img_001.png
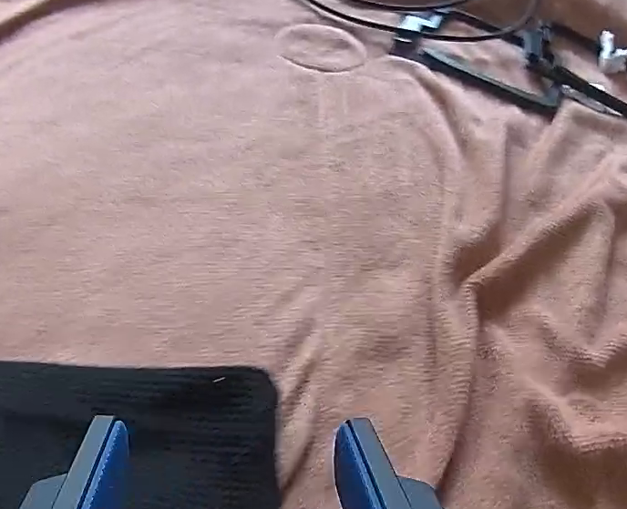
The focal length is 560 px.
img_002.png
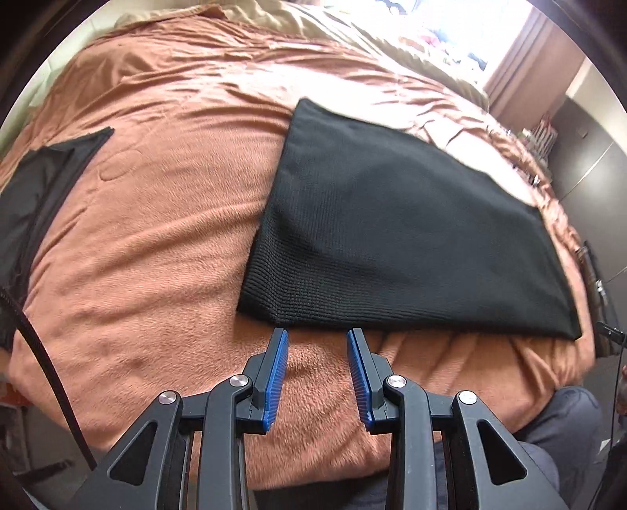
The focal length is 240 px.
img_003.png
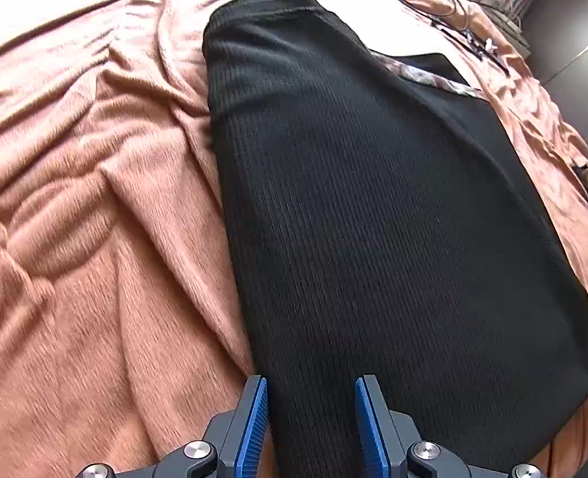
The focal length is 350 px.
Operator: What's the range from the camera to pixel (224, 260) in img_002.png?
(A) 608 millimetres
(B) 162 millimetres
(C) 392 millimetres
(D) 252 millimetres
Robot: B
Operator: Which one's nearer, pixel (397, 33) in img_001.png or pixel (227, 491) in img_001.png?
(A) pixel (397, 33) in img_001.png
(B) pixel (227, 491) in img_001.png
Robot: B
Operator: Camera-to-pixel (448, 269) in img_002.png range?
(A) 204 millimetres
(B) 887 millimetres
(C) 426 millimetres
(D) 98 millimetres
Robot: A
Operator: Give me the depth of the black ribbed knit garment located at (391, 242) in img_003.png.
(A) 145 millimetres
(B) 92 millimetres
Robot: A
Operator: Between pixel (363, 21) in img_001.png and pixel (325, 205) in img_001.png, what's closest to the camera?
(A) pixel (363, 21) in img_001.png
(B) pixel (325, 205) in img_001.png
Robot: B
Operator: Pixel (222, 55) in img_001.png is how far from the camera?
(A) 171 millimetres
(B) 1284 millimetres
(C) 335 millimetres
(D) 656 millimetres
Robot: C
